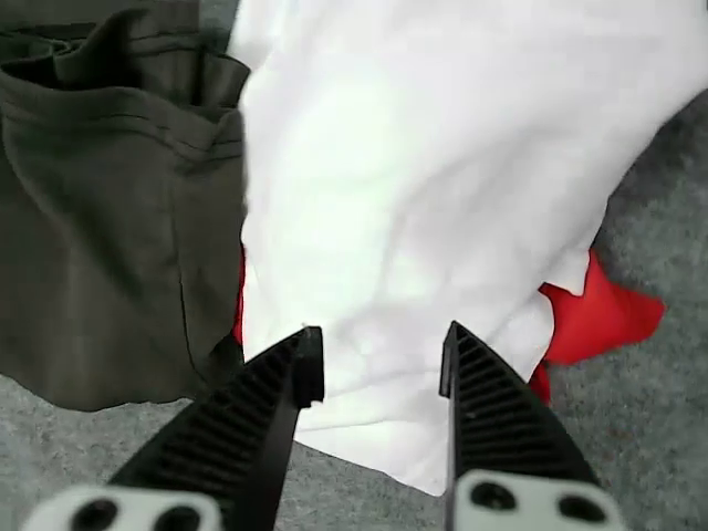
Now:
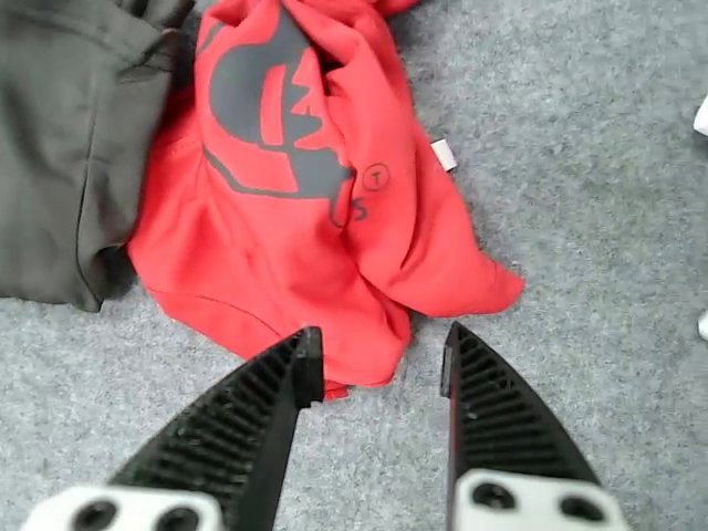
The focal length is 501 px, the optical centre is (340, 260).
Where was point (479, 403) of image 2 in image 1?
on the gripper
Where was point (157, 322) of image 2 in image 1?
hidden
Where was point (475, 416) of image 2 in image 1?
on the gripper
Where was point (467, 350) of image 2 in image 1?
on the gripper
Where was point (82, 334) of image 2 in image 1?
hidden
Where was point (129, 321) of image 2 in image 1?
hidden
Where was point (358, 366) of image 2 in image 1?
hidden
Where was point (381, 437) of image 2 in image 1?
hidden
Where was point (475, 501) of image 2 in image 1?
on the gripper
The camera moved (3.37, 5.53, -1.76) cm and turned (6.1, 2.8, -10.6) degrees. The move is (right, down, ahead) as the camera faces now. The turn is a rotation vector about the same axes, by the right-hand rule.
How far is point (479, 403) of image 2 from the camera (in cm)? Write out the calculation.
Same point in image 1: it moves with the camera, so can't triangulate
Estimated depth ~ 9.8 cm
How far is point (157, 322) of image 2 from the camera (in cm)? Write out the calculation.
Same point in image 1: hidden, so can't triangulate
Estimated depth ~ 26.7 cm
